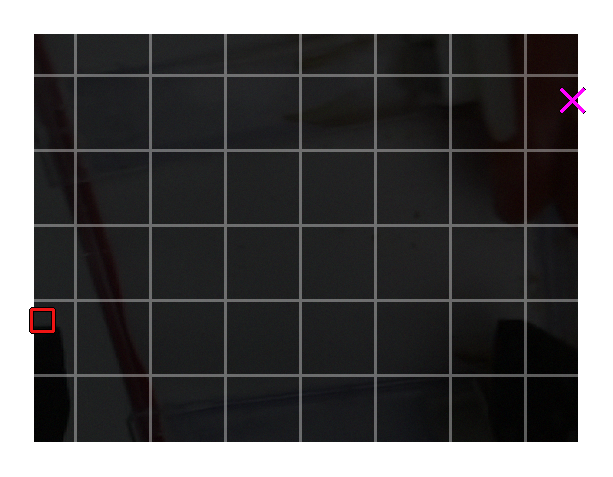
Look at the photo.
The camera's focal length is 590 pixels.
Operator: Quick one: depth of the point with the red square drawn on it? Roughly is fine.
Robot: 238 mm.
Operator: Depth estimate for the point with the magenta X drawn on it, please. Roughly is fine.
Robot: 168 mm.
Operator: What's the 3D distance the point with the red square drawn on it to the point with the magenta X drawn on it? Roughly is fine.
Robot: 206 mm.
